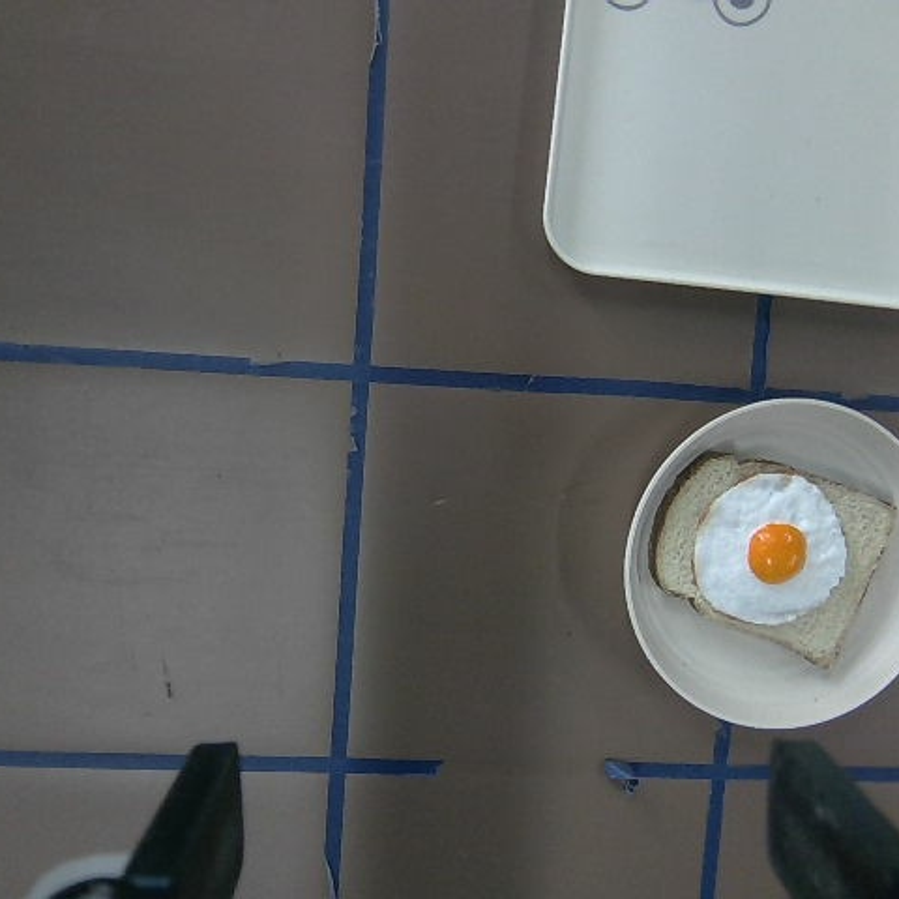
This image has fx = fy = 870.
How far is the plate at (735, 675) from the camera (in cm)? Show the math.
Physical size ~ 20.0 cm
Edges: (784, 399), (784, 727)
Size in the image = 727 - 399 = 328 px
Distance from the camera = focal length * physical size / size in the image = 870 * 20.0 / 328 = 53.0 cm
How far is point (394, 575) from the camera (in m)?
0.522
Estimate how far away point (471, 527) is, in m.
0.523
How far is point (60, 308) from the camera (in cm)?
49.2
